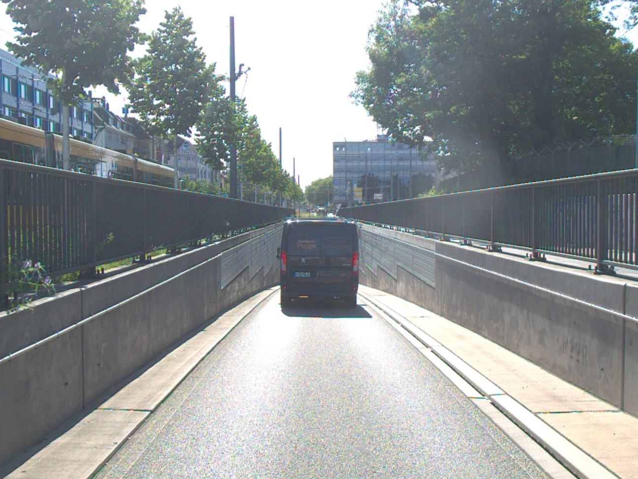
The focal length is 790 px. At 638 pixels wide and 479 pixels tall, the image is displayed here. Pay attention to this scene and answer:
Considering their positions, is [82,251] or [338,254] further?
[338,254]

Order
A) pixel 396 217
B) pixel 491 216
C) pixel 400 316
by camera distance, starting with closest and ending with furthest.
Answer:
pixel 491 216, pixel 400 316, pixel 396 217

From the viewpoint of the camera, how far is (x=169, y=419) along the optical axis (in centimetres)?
690

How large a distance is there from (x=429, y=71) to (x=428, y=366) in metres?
44.8

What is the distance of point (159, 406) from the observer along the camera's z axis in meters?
7.32

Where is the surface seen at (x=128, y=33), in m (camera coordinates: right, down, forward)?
(-2.83, -2.92, 11.76)

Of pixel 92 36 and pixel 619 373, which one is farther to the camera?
pixel 92 36

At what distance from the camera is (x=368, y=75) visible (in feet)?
190

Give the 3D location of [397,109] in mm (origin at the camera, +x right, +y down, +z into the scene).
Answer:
(5865, -9258, 59151)

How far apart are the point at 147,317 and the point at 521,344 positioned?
5.01 metres

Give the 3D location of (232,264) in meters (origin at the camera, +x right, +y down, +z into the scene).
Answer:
(-2.18, 0.61, 20.01)

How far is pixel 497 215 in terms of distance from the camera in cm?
1313

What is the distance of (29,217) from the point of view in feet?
20.4

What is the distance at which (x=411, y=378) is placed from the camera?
361 inches

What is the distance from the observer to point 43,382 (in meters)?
5.91

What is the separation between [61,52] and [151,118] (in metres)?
10.4

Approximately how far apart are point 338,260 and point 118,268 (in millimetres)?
10491

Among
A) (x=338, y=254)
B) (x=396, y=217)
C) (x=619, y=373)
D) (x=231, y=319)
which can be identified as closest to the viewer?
(x=619, y=373)

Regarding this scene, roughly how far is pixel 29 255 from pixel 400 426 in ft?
10.9

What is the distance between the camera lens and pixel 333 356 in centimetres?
1089

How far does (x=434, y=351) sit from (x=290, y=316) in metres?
6.30

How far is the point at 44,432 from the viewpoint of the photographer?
5.91m

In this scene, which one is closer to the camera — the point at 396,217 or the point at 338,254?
the point at 338,254
